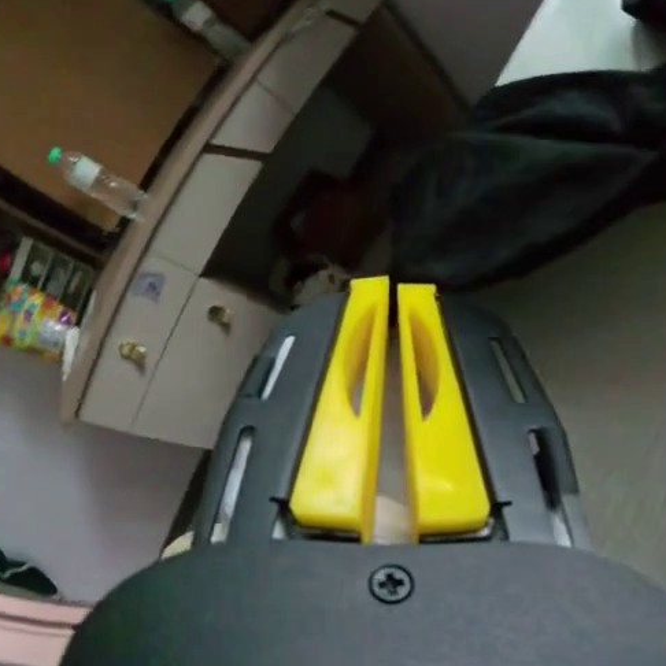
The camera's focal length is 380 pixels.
> Camera distance of the surface at (326, 284)? [centimetres]
135.2
> Depth to the surface at (473, 22), please. [centimetres]
78.8
> how far away is the surface at (118, 89) from the camera in this shot
[centimetres]
81.5
> For this image, determine the depth of the surface at (665, 266). [centimetres]
12.5
> depth from camera for the surface at (117, 250)
[centimetres]
94.0
> Depth reading at the surface at (141, 384)? [centimetres]
94.6
